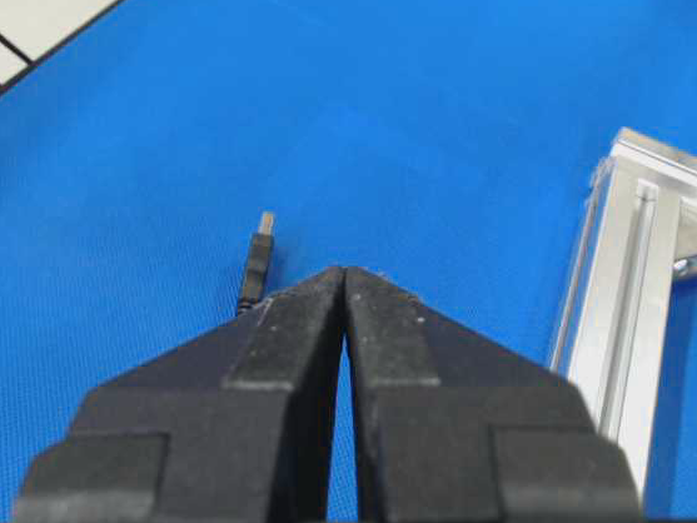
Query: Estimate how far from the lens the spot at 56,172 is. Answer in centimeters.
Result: About 29.7 cm
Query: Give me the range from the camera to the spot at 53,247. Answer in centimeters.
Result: About 27.5 cm
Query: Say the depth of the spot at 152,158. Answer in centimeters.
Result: About 31.1 cm
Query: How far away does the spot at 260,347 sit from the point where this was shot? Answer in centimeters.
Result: About 10.0 cm
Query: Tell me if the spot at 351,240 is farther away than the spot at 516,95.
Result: Nope
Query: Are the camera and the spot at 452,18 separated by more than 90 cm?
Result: Nope
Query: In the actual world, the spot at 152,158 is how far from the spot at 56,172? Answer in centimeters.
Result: About 3.5 cm
